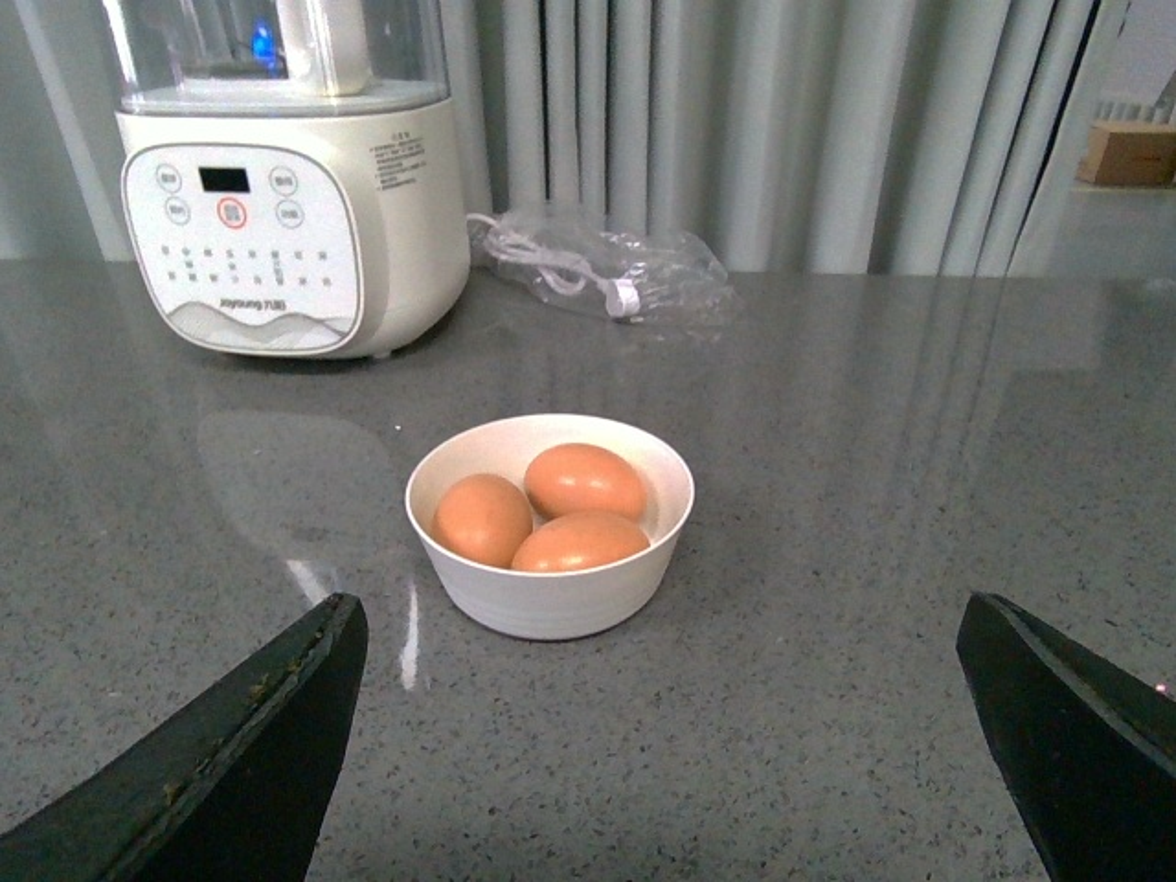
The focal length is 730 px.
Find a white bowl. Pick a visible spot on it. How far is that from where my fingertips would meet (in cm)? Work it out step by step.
Where the fingertips would meet: pixel (647, 614), depth ≈ 10.0 cm
White bowl: pixel (520, 605), depth ≈ 27.1 cm
Ahead = object depth - fingertip depth = 27.1 - 10.0 = 17.1 cm
Right of the fingertips ≈ -3.3 cm
Down from the fingertips ≈ 3.5 cm
Distance = sqrt(ahead^2 + right^2 + down^2) = sqrt(17.1^2 + (-3.3)^2 + 3.5^2) = 17.8 cm
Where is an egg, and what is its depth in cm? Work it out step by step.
Pixel: (484, 522)
Edge pixels: (441, 497), (524, 538)
Size in pixels = sqrt((524 - 441)^2 + (538 - 497)^2) = 93 px
Physical size ≈ 4.0 cm
Distance = focal length * physical size / size in pixels = 730 * 4.0 / 93 = 31.4 cm
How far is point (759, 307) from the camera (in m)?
0.64
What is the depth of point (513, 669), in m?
0.28
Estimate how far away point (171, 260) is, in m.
0.46
